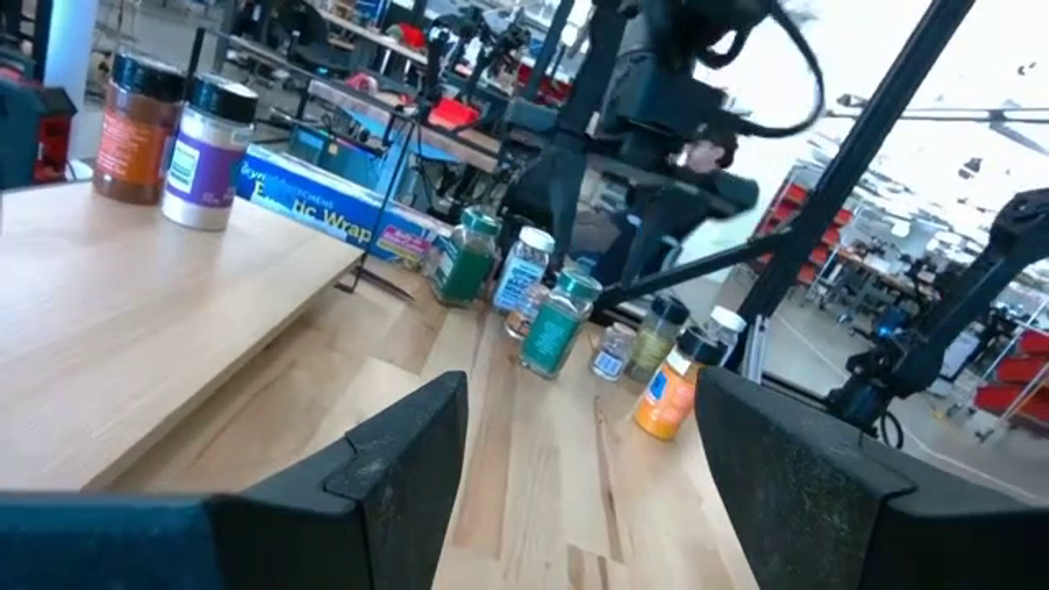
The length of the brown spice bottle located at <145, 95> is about 10.8 centimeters.
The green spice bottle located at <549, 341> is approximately 4.6 centimeters in width.
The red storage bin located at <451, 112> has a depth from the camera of 227.2 centimeters.
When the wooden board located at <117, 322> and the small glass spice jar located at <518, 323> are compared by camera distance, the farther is the small glass spice jar.
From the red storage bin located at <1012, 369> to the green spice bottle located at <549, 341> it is 488.1 centimeters.
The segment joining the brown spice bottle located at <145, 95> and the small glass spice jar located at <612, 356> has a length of 48.8 centimeters.
